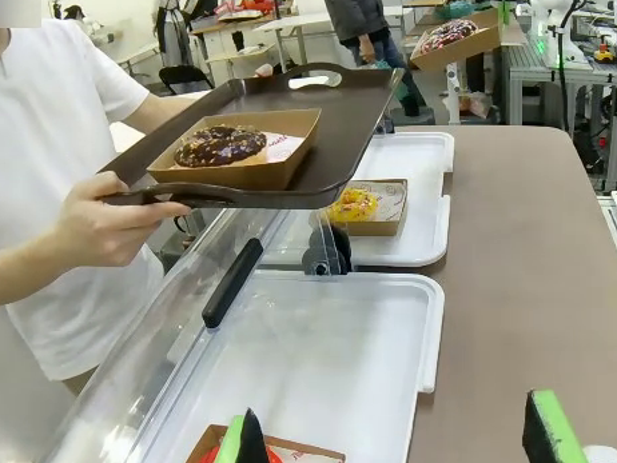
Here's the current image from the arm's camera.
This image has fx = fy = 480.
Q1. Let me know the depth of the point at 273,88. Round it.
A1. Approximately 0.77m.

Q2. Which is at a greater distance from the camera, the point at 549,39 or the point at 83,59?
A2. The point at 549,39.

Q3. Estimate the camera's range to the point at 313,275. Round it.
A3. Approximately 0.62m.

Q4. which one is more distant the point at 464,116 or the point at 322,259
A4. The point at 464,116.

Q5. Is the point at 263,364 nearer than 0.9m to the camera or not? (Y/N)
A5. Y.

